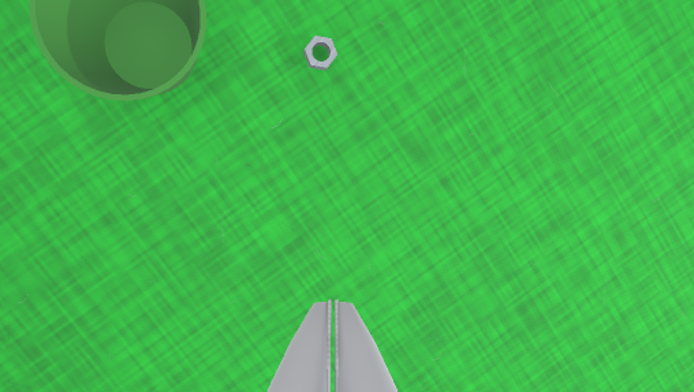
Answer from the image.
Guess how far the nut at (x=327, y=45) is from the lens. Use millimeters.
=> Estimated at 379 mm.
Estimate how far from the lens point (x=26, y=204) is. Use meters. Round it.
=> Approximately 0.36 m.
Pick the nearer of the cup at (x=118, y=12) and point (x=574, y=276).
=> The nearer one is the cup at (x=118, y=12).
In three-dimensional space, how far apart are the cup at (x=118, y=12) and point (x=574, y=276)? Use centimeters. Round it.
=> Around 37 cm.
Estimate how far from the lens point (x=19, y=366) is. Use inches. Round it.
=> Somewhere near 14 in.
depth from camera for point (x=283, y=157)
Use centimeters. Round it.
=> Roughly 39 cm from the viewpoint.
